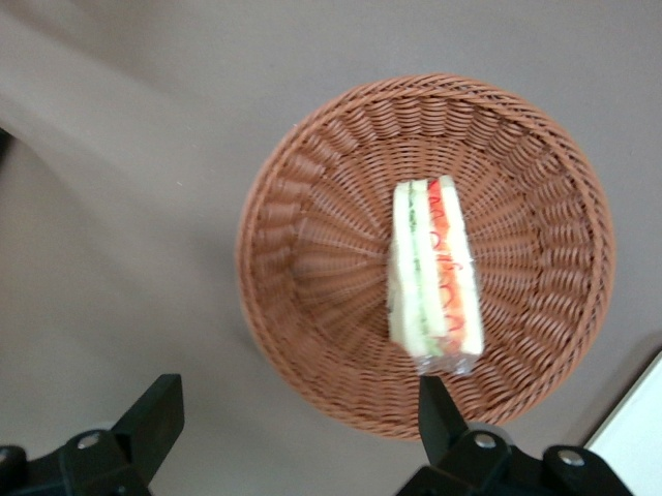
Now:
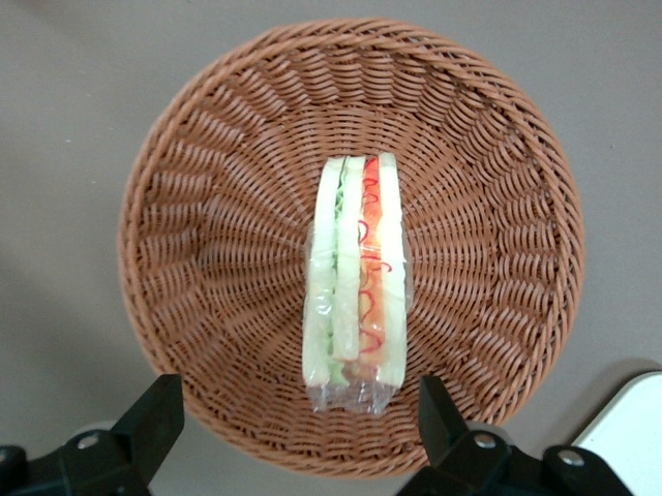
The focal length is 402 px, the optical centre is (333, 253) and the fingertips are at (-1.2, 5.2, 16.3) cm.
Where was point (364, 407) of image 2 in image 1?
[458, 370]
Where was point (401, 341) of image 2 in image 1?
[477, 321]
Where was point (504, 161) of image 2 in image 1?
[541, 174]
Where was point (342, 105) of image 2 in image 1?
[403, 139]
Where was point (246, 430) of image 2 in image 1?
[344, 406]
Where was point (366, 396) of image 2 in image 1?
[458, 361]
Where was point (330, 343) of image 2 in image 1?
[425, 326]
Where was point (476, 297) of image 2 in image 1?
[524, 286]
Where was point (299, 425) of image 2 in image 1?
[385, 400]
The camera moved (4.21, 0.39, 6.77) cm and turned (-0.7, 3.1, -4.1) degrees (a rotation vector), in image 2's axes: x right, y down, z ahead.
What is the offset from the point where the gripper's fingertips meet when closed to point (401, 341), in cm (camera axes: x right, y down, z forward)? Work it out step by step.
Same point in image 1: (477, 321)
Lens distortion: small
Corrected for the turn = (477, 321) rotated by (0.7, -3.1, 4.1) degrees = (448, 324)
Parallax in x = 448 − 401 = 47 px
Pixels from centre = 448 − 333 = 115 px
Depth = (focal length × move right − pixels from centre × move ahead) ÷ parallax = (402 × 4.21 − 115 × 6.77) ÷ 47 = (1692.42 − 778.55) ÷ 47 = 913.87 ÷ 47 = 19.4 cm
Right of the camera = (x − centre x) × depth ÷ focal length = (401 − 333) × 19.4 ÷ 402 = 3.3 cm
Down from the camera = (y − centre y) × depth ÷ focal length = (341 − 253) × 19.4 ÷ 402 = 4.2 cm
From the fingertips = (right, down, depth) − fingertips = (3.3, 4.2, 19.4) − (-1.2, 5.2, 16.3) = (4.5, -1.0, 3.1) cm
Between the fingers? no
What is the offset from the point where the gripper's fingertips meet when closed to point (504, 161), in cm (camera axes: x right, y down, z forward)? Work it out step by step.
Same point in image 1: (541, 174)
Lens distortion: small
Corrected for the turn = (541, 174) rotated by (0.7, -3.1, 4.1) degrees = (520, 185)
Parallax in y = 185 − 161 = 24 px
Pixels from centre = 185 − 253 = -68 px
Depth = (focal length × move down − pixels from centre × move ahead) ÷ parallax = (402 × 0.39 − (-68) × 6.77) ÷ 24 = (156.78 − (-460.36)) ÷ 24 = 617.14 ÷ 24 = 25.7 cm
Right of the camera = (x − centre x) × depth ÷ focal length = (504 − 333) × 25.7 ÷ 402 = 10.9 cm
Down from the camera = (y − centre y) × depth ÷ focal length = (161 − 253) × 25.7 ÷ 402 = -5.9 cm
From the fingertips = (right, down, depth) − fingertips = (10.9, -5.9, 25.7) − (-1.2, 5.2, 16.3) = (12.1, -11.1, 9.4) cm
Between the fingers? no
